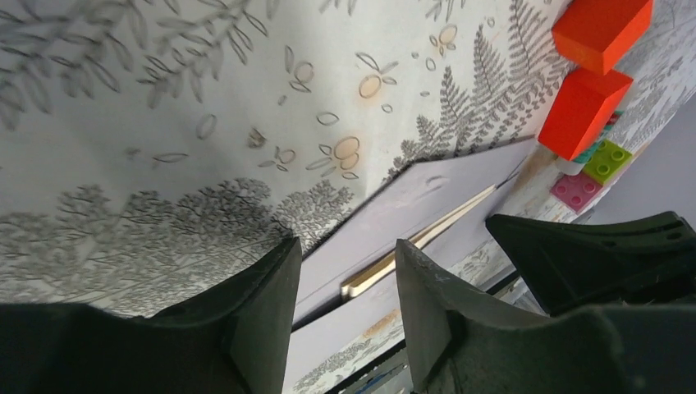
> Please report the distance between the lens and point [215, 281]. No need to be exact.
It's about 14 cm away.
> From the camera, how far is the envelope @ [426, 205]? No need to be exact.
Estimated at 20 cm.
> Point [194, 33] and the envelope @ [426, 205]: distance? No need to be exact.
I get 15 cm.
